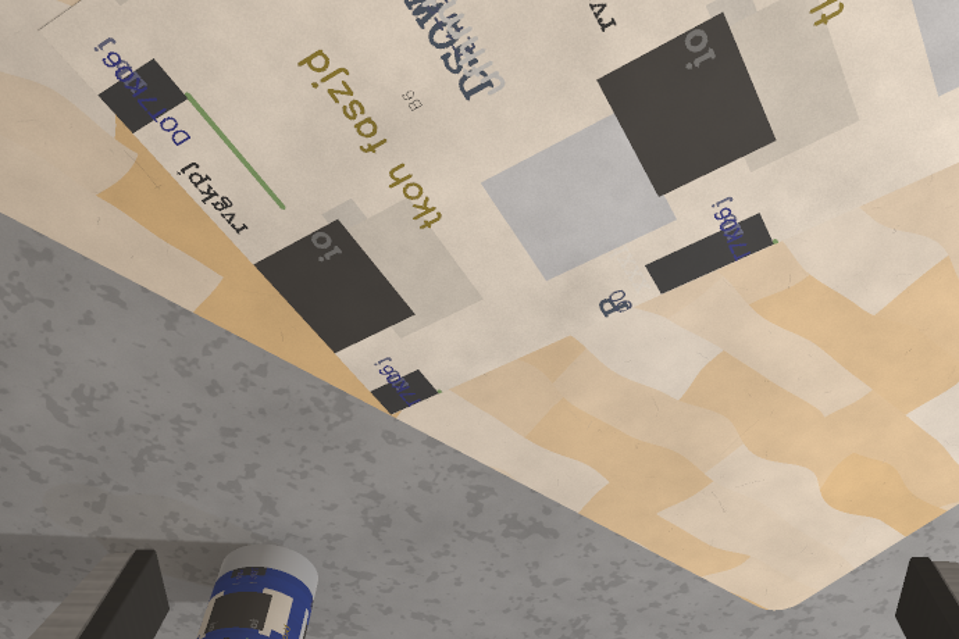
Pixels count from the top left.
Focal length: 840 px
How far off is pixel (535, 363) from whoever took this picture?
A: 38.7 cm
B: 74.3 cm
A
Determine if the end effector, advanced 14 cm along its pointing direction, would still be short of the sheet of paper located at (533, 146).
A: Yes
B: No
A
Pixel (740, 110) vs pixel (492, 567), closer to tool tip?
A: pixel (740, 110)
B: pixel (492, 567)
A
